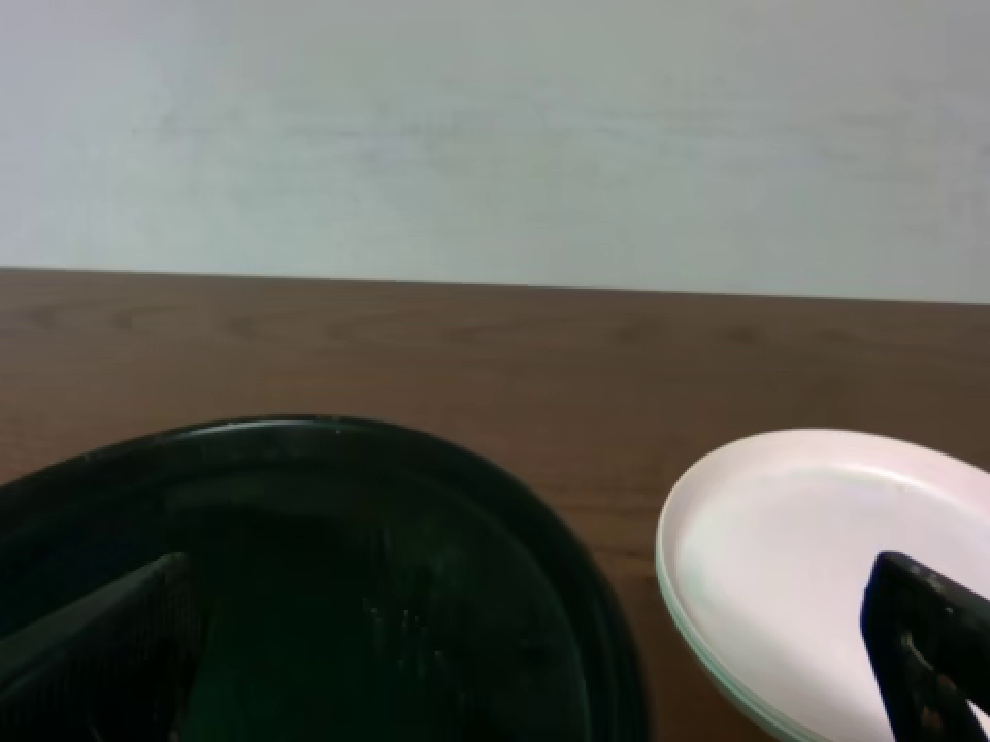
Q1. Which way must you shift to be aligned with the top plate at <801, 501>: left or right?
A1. right

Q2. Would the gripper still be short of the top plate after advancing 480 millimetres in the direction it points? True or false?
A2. false

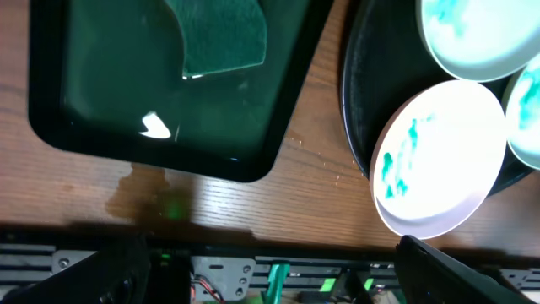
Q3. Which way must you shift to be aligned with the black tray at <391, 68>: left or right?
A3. right

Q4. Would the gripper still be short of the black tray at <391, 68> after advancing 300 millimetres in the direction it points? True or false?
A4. false

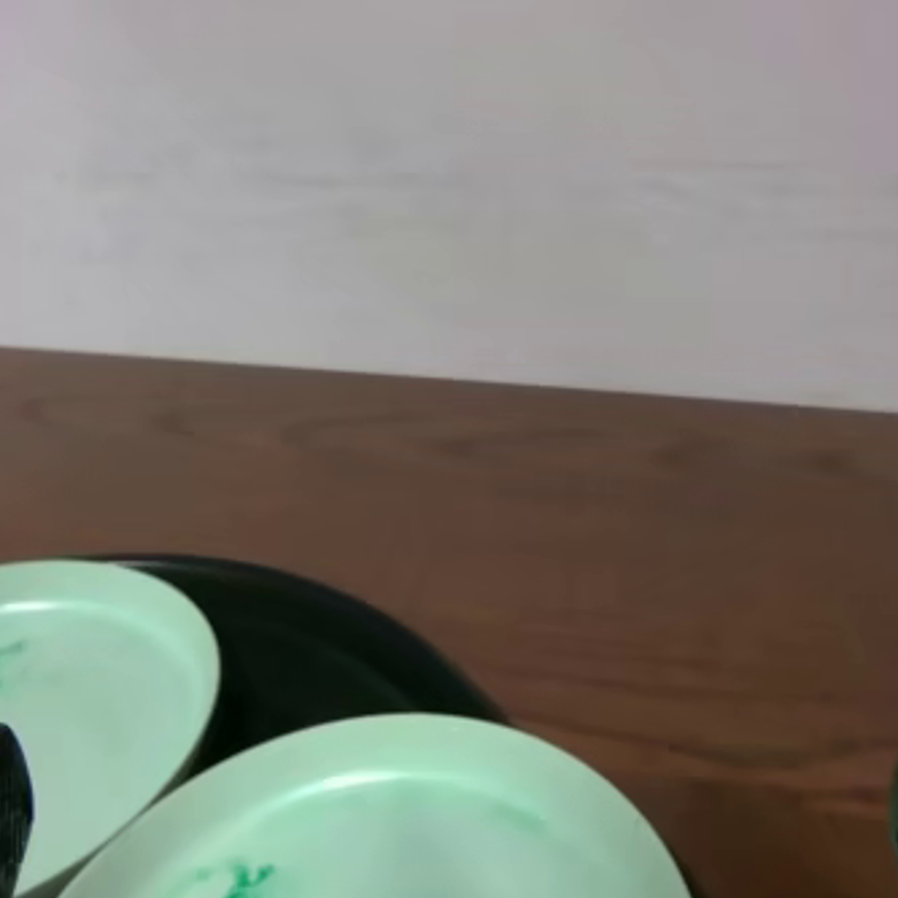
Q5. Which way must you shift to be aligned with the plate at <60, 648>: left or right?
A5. left

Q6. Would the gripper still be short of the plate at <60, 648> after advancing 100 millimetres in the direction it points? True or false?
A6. true

